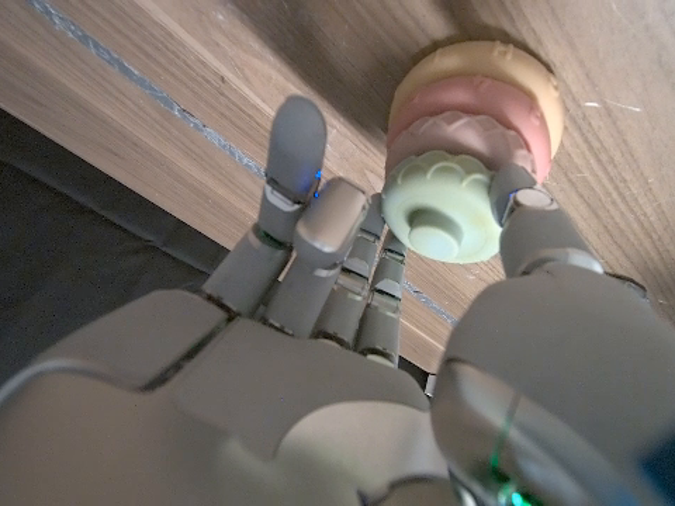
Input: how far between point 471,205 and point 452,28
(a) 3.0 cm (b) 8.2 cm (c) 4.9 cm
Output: b
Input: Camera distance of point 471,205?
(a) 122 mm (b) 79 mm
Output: a
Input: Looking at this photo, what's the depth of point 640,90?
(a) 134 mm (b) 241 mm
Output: a
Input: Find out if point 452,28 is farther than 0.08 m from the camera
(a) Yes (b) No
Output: a
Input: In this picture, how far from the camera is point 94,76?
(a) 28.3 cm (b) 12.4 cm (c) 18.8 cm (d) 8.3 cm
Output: a
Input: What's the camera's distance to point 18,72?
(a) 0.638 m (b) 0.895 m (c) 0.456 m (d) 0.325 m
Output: d
